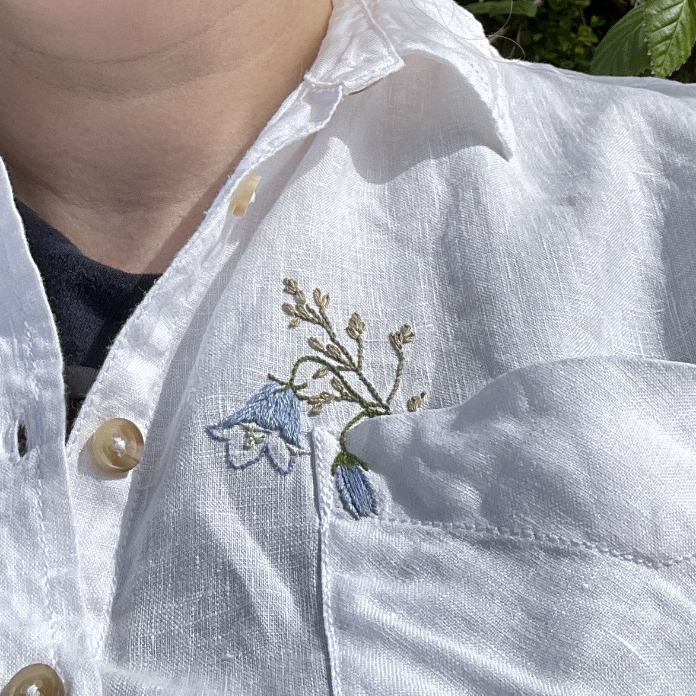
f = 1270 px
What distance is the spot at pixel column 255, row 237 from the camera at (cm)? The depth is 28.6 cm.
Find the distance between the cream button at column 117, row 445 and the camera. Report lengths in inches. The depth is 10.4 in.
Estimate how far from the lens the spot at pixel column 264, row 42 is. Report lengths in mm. 300 mm, roughly.
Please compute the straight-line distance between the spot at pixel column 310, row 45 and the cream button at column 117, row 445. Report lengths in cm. About 11.4 cm, straight-line.
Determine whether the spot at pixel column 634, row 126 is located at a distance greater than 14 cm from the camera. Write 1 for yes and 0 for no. 1
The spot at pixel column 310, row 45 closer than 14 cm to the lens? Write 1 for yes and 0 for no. 0
